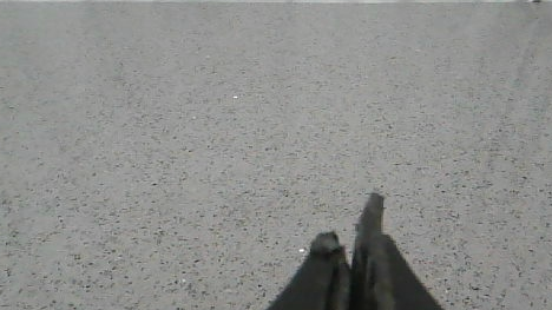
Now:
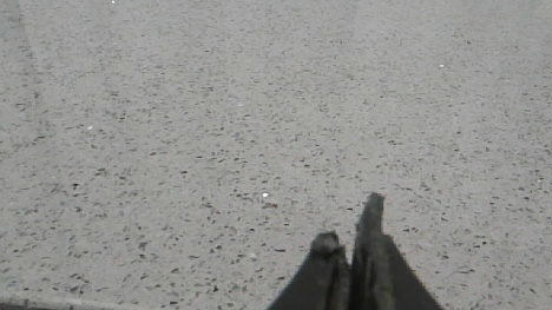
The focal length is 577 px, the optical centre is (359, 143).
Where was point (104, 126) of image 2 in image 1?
[73, 298]
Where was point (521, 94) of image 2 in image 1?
[435, 186]
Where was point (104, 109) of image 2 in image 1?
[70, 276]
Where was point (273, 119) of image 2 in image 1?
[219, 260]
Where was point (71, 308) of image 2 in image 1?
out of view
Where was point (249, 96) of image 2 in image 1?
[196, 234]
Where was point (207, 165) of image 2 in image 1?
out of view
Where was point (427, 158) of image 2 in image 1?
hidden
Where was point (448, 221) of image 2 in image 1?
out of view
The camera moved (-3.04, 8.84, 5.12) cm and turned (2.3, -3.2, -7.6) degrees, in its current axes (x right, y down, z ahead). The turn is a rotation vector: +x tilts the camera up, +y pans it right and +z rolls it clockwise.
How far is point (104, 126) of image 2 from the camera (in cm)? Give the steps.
Match in image 1: (73, 298)
Lens distortion: small
Corrected for the turn = (73, 298) rotated by (-2.3, 3.2, 7.6) degrees = (90, 282)
Disparity in y = 282 - 126 = 156 px
Pixels from centre = 282 - 143 = 139 px
Depth = (focal length * move down - pixels from centre * move ahead) / disparity = (577 * 8.84 - 139 * 5.12) / 156 = (5100.68 - 711.68) / 156 = 4389 / 156 = 28.1 cm
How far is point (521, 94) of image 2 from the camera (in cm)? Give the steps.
Match in image 1: (435, 186)
Lens distortion: small
Corrected for the turn = (435, 186) rotated by (-2.3, 3.2, 7.6) degrees = (460, 222)
Disparity in y = 222 - 94 = 128 px
Pixels from centre = 222 - 143 = 79 px
Depth = (focal length * move down - pixels from centre * move ahead) / disparity = (577 * 8.84 - 79 * 5.12) / 128 = (5100.68 - 404.48) / 128 = 4696.2 / 128 = 36.7 cm
